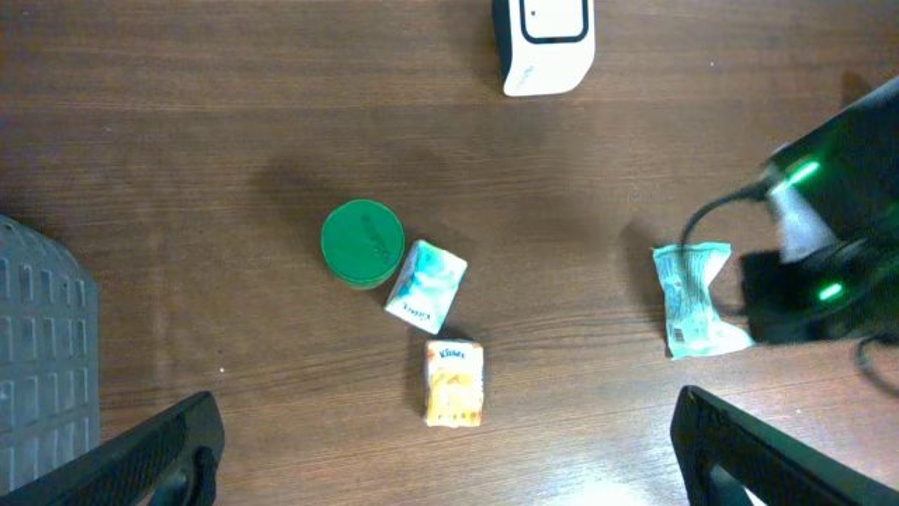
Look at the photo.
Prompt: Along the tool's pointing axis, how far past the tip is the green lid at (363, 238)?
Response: 26.0cm.

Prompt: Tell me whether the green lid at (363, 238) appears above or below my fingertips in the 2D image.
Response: Above.

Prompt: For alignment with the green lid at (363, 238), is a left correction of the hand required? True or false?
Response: True.

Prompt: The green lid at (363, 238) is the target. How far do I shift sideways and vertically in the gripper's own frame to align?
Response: Left 6.9cm, down 7.6cm.

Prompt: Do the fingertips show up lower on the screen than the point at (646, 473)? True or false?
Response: False.

